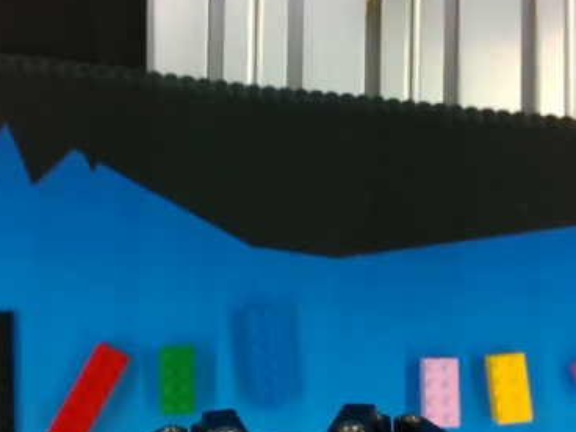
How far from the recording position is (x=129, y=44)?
361 millimetres

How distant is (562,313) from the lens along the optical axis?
35.5cm

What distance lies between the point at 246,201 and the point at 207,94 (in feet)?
0.189

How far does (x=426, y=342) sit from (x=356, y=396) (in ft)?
0.146

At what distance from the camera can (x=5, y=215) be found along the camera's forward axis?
0.349 metres

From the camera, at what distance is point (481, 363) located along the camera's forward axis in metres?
0.351

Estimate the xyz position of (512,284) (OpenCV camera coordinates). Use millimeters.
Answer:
(113, 34, 355)

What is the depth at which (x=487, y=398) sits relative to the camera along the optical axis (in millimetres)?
349

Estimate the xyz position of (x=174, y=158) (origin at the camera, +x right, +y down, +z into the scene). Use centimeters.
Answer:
(-5.7, -2.9, 35.5)

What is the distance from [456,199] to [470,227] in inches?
0.63

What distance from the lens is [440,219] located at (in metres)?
0.357

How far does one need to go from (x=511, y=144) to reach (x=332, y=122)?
9.2 centimetres

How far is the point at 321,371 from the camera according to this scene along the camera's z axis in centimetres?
34.7

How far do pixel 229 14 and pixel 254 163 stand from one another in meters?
0.078

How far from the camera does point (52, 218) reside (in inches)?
13.76

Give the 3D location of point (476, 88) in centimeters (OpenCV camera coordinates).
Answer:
(9.8, -6.6, 36.8)

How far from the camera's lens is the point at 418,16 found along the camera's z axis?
0.370 meters

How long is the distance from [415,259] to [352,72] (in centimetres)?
10.1
